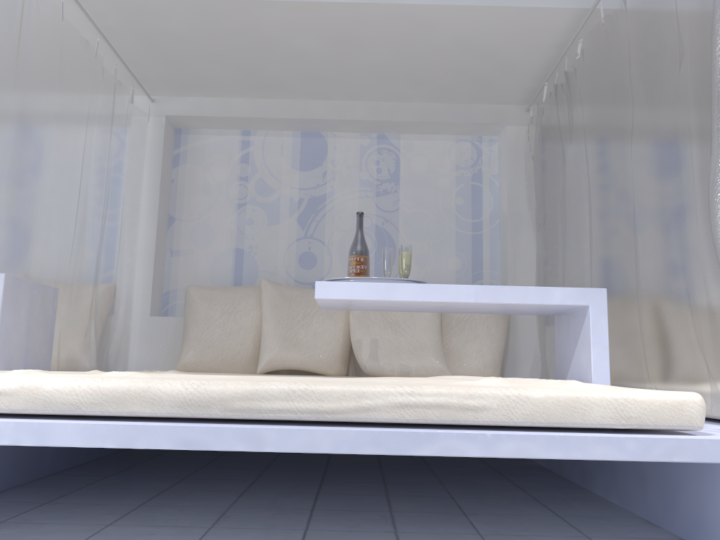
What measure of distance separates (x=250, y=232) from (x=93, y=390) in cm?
236

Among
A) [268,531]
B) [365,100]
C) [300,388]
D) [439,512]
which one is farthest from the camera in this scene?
[365,100]

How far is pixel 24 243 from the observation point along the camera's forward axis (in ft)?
7.63

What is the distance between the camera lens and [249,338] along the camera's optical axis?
10.8 ft

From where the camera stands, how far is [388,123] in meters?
3.70

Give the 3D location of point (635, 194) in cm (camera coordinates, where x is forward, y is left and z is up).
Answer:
(217, -96, 26)

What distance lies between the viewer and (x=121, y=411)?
4.75 ft

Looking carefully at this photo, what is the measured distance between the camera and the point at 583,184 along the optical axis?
9.08 feet

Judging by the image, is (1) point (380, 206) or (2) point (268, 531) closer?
(2) point (268, 531)

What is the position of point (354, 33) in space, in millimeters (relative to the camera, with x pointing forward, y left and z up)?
(2940, 25, 1116)

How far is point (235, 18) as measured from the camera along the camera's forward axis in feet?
9.32

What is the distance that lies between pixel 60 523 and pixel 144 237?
209cm

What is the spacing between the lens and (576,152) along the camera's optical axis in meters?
2.82

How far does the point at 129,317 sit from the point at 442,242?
183cm

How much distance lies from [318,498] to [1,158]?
5.26 feet

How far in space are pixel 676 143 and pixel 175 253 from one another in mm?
2772

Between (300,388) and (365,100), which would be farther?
(365,100)

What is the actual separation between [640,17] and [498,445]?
1614mm

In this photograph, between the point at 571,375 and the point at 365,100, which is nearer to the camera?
the point at 571,375

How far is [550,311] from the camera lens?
98.9 inches

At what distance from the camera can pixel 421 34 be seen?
2932 millimetres

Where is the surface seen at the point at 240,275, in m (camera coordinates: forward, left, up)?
(3.71, 0.71, -0.03)

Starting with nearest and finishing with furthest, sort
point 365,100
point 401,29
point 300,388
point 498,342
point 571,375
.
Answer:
point 300,388
point 571,375
point 401,29
point 498,342
point 365,100
